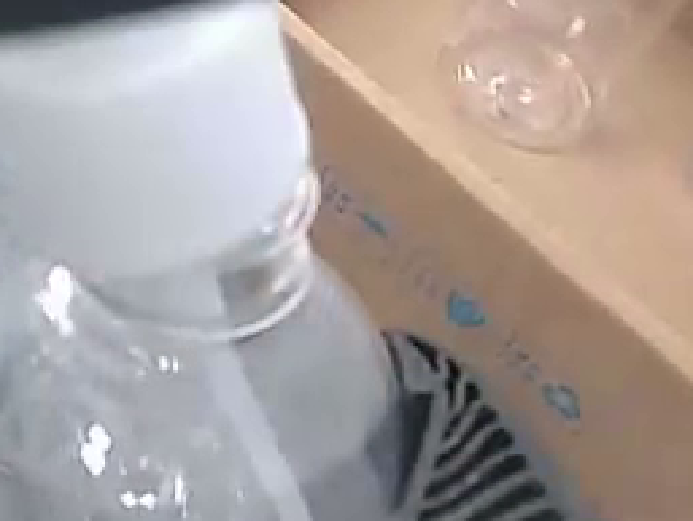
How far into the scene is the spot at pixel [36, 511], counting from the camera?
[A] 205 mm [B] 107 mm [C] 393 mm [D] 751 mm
B
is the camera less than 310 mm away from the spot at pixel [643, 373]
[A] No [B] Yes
B
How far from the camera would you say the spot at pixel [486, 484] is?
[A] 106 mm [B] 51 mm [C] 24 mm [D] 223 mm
A
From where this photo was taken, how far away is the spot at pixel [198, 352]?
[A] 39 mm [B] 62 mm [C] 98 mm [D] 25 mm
C
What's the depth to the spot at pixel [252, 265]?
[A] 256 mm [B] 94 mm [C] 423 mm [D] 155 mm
B
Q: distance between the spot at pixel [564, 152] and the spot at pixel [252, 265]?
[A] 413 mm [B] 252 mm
B
